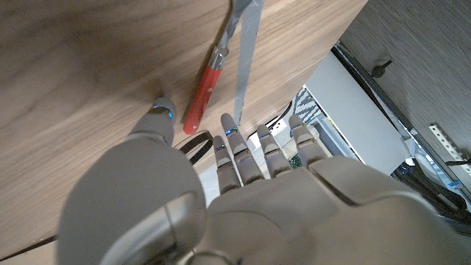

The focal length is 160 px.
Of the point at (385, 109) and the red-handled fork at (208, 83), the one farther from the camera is the point at (385, 109).
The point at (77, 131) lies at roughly 11.7 centimetres from the camera.
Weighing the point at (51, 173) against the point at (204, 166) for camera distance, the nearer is the point at (51, 173).
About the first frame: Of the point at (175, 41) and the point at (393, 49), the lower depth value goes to the point at (175, 41).
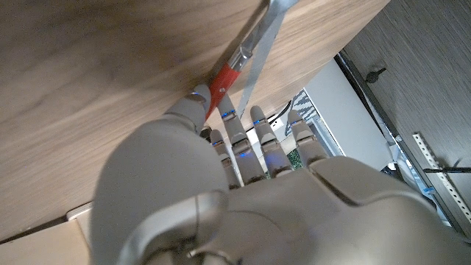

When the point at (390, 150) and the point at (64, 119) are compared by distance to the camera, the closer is the point at (64, 119).
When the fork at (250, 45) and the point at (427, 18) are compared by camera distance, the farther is the point at (427, 18).
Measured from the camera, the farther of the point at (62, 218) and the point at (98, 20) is the point at (62, 218).
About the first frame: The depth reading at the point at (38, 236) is 21.6 centimetres.
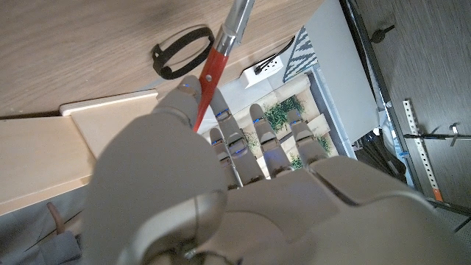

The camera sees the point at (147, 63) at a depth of 25.0 centimetres.
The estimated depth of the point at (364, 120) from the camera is 160.1 centimetres.
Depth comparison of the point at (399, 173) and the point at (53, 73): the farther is the point at (399, 173).
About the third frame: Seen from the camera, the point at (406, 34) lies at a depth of 118.8 centimetres.
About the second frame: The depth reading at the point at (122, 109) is 11.7 centimetres.
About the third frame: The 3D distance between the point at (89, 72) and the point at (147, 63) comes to 7.2 centimetres.
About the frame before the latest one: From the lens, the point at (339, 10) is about 16.8 centimetres away.
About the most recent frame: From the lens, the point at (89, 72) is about 20.7 centimetres away.
